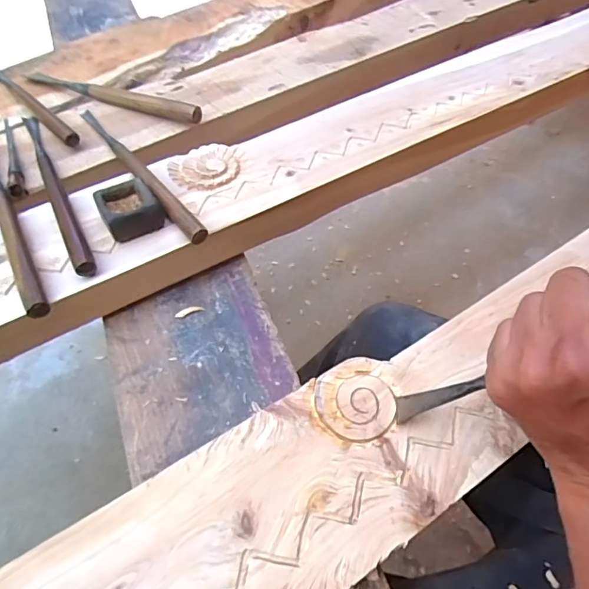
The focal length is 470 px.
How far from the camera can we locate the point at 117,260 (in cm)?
40.8

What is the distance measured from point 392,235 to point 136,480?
1.029 m

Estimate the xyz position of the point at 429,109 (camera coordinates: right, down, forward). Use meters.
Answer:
(0.161, -0.221, 0.557)

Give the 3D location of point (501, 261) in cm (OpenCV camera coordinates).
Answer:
(55.4, -8.7, 124.8)

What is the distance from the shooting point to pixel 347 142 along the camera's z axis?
0.516m

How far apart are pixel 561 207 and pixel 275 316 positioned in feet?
3.065

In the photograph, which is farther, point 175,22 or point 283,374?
point 175,22

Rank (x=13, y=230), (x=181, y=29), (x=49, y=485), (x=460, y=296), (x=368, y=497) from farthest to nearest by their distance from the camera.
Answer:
(x=460, y=296) → (x=49, y=485) → (x=181, y=29) → (x=13, y=230) → (x=368, y=497)

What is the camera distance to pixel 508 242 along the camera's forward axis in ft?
4.182

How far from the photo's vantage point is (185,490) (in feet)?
0.962

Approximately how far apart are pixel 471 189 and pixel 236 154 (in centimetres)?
108.0

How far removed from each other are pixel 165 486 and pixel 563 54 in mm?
737

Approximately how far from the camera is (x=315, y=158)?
497 mm

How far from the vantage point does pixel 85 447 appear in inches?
35.72

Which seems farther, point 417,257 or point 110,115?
point 417,257

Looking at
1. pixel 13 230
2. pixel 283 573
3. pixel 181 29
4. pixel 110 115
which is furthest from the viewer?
pixel 181 29

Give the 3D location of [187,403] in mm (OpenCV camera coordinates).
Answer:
(-89, 90, 385)

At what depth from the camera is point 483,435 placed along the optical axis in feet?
1.074

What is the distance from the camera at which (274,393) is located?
0.396 metres

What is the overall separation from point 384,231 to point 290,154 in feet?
2.624

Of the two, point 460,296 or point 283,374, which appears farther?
point 460,296

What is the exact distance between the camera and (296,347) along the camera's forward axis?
3.429ft

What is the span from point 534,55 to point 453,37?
0.423 ft
